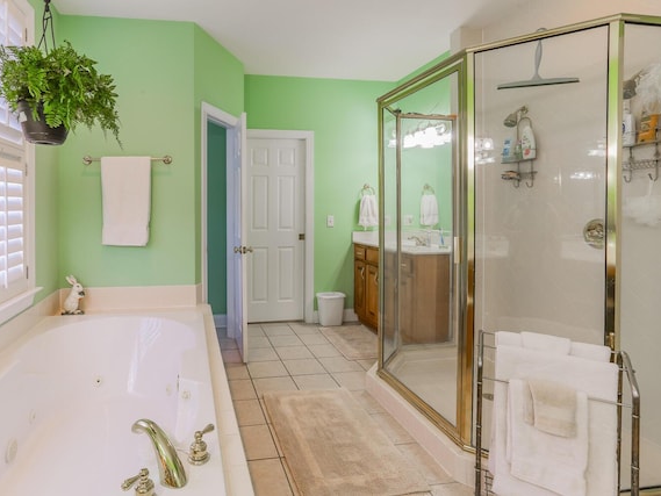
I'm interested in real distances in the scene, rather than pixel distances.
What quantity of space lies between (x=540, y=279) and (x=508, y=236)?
287mm

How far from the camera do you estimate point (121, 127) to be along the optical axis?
11.2 ft

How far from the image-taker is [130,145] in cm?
342

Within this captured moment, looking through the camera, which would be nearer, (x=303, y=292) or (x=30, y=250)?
(x=30, y=250)

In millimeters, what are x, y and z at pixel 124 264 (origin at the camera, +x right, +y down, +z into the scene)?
(-1428, 113, 3433)

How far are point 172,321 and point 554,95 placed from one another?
2.51 m

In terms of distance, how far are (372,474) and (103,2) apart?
10.5 feet

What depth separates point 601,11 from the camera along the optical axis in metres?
2.75

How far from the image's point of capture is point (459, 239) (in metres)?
2.48

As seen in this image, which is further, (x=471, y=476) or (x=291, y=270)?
(x=291, y=270)

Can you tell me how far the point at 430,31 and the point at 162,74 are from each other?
2.03 meters

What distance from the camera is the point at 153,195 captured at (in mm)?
3476

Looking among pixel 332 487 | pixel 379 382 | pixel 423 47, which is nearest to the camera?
pixel 332 487

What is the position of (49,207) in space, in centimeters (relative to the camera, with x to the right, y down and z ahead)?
(-179, -26, 313)

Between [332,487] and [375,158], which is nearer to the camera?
[332,487]

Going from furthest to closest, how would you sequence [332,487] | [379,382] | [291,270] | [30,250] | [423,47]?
[291,270] → [423,47] → [379,382] → [30,250] → [332,487]

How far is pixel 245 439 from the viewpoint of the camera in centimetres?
270

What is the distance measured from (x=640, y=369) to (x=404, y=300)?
1.43 metres

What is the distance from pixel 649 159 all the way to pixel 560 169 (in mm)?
425

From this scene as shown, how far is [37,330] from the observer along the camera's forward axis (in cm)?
274

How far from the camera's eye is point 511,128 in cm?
282

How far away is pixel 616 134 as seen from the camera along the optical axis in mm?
2014

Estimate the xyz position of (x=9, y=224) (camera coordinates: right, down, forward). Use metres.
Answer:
(-1.59, -0.11, 2.43)
